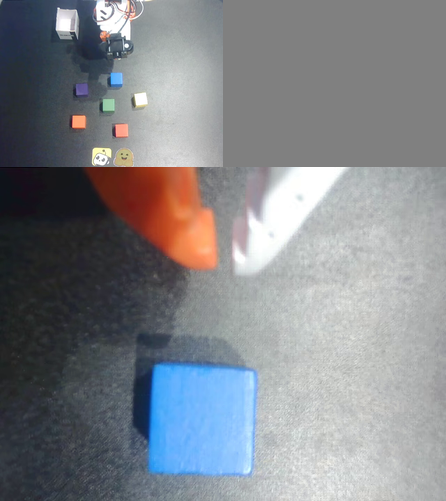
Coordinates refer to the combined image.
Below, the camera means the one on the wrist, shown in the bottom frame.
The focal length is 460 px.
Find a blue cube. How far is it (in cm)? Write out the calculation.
Position in the image: (201, 419)
Edges: (200, 475), (204, 363)
Span in pixels = sqrt((204 - 200)^2 + (475 - 363)^2) = 112 px
Physical span: about 3.1 cm
Distance from the camera = focal length * physical span / span in pixels = 460 * 3.1 / 112 = 12.7 cm
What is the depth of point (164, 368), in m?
0.127
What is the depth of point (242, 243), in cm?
16.4
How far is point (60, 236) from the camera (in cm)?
15.8
